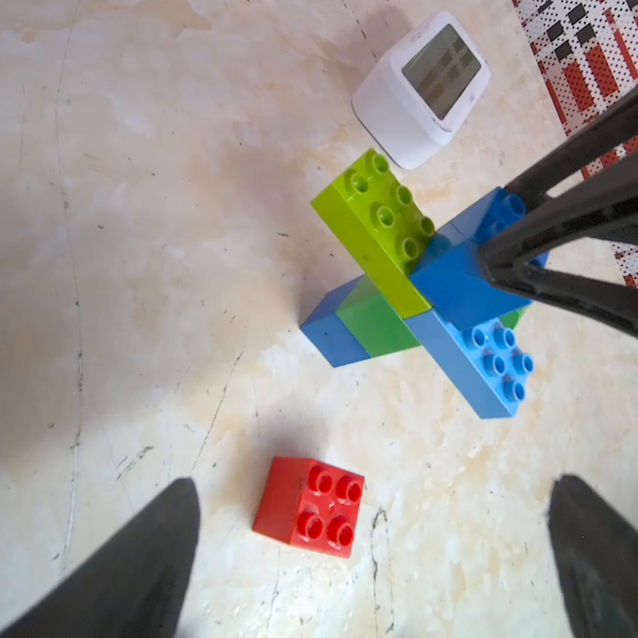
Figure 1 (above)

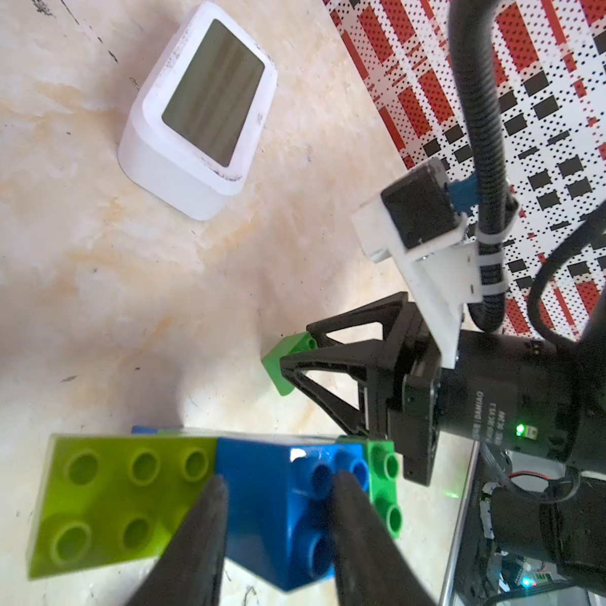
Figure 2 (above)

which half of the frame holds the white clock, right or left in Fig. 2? left
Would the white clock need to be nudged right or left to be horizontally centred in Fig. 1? left
